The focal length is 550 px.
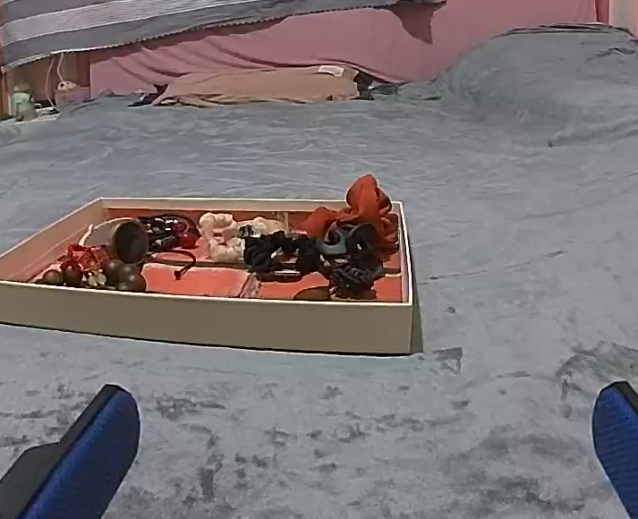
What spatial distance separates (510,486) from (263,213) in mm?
396

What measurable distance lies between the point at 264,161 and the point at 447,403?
25.29 inches

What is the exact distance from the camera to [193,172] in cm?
81.4

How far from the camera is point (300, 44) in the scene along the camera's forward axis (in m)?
1.903

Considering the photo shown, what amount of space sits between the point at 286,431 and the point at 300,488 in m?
0.041

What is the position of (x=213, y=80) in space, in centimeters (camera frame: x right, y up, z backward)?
(-36.9, 61.1, -181.2)

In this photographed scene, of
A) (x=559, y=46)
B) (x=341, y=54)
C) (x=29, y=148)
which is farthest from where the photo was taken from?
(x=341, y=54)

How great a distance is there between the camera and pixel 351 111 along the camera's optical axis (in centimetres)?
142.7

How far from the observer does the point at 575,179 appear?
2.172 feet

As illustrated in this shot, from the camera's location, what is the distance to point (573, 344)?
0.323 m

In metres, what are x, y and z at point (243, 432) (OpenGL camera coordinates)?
(-0.039, -0.088, -0.271)

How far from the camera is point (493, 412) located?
27.2 cm

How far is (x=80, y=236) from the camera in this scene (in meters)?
0.533

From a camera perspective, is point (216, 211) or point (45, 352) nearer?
point (45, 352)

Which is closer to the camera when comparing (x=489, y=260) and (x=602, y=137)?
(x=489, y=260)

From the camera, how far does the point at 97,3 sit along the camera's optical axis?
1.840 metres

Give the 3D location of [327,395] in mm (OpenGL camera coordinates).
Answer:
(4, -75, -302)

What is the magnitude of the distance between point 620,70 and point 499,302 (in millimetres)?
1354

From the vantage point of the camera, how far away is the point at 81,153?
1009 millimetres

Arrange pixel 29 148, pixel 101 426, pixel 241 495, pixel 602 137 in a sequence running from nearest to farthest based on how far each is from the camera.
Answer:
pixel 101 426 → pixel 241 495 → pixel 602 137 → pixel 29 148

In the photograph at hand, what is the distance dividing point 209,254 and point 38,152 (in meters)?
0.762

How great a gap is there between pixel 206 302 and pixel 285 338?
0.054 m

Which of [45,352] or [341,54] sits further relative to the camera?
[341,54]
